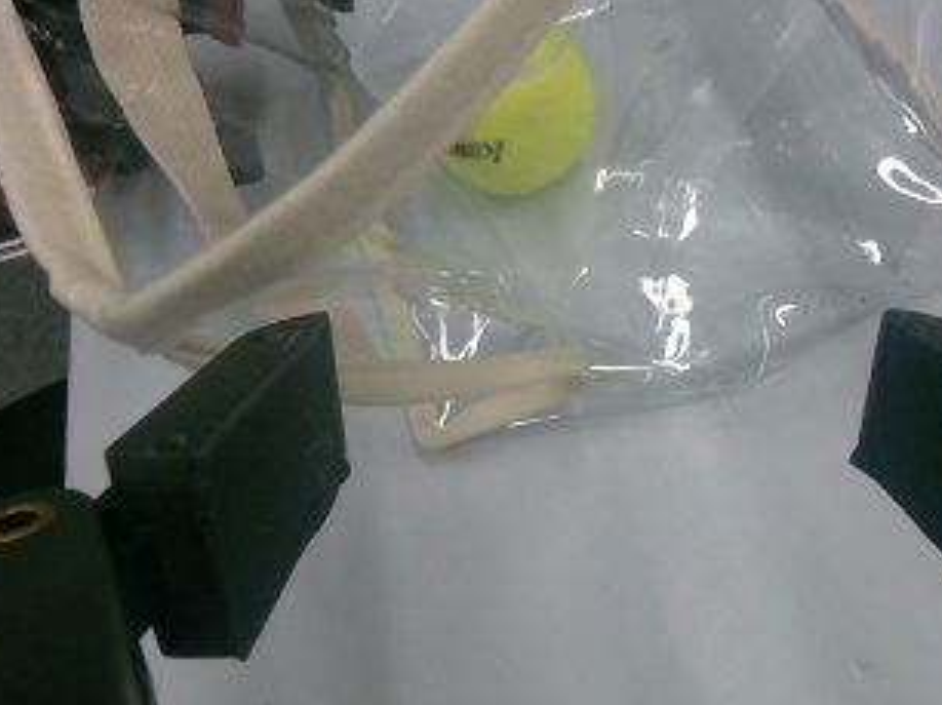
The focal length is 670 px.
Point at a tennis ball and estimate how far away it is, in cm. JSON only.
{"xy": [518, 149], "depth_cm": 25.7}
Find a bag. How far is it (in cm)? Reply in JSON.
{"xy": [854, 143], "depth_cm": 28.2}
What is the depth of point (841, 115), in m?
0.29
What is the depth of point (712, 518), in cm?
22.2
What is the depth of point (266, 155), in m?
0.31
